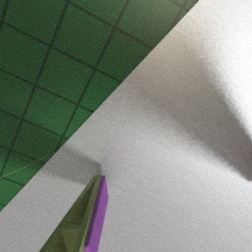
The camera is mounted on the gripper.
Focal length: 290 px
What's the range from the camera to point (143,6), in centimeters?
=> 9.7
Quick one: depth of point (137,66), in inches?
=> 4.2
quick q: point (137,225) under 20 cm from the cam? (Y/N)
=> Y
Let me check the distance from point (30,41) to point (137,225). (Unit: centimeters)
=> 9.9
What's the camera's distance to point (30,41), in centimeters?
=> 10.7
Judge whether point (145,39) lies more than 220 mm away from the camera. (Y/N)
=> N
